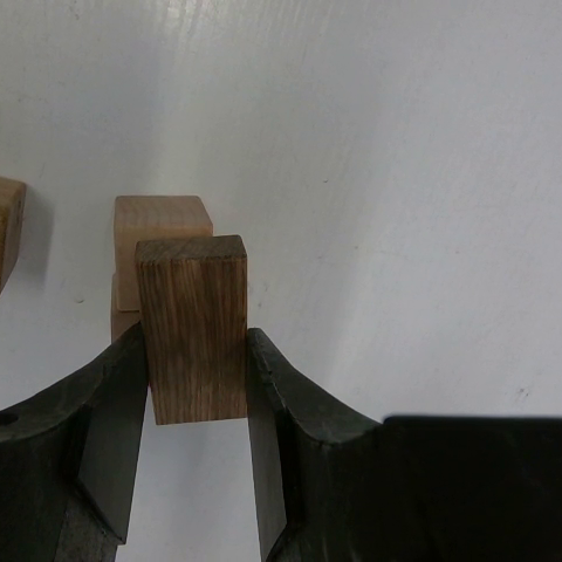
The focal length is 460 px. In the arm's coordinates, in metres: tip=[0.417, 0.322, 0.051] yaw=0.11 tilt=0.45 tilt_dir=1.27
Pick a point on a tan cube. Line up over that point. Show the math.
Tan cube: at (162, 219)
Spot straight below the gripper: (197, 335)
Offset right in the image ≈ -0.008 m
Offset up in the image ≈ 0.036 m
Image right, in the arm's axes = (cos(yaw), sin(yaw)) = (cos(0.11), sin(0.11)) = (0.994, 0.110)
Image up, in the arm's axes = (-sin(yaw), cos(yaw)) = (-0.110, 0.994)
Move = offset right × image right + offset up × image up = -0.008 × (0.994, 0.110) + 0.036 × (-0.110, 0.994) = (-0.012, 0.035) m
Goal = tip + move = (0.417, 0.322) + (-0.012, 0.035) = (0.405, 0.357) m
Distance to move = √((-0.012)² + 0.035²) = 0.037 m
Lined up before moving (within 0.02 m)? 0.037 ≥ 0.02, so no
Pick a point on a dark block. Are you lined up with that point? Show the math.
Dark block: at (193, 322)
Spot straight below the gripper: (197, 335)
Offset right in the image ≈ -0.003 m
Offset up in the image ≈ 0.011 m
Image right, in the arm's axes = (cos(yaw), sin(yaw)) = (cos(0.11), sin(0.11)) = (0.994, 0.110)
Image up, in the arm's axes = (-sin(yaw), cos(yaw)) = (-0.110, 0.994)
Move = offset right × image right + offset up × image up = -0.003 × (0.994, 0.110) + 0.011 × (-0.110, 0.994) = (-0.004, 0.011) m
Goal = tip + move = (0.417, 0.322) + (-0.004, 0.011) = (0.413, 0.333) m
Distance to move = √((-0.004)² + 0.011²) = 0.012 m
Lined up (within 0.02 m)? 0.012 < 0.02, so yes
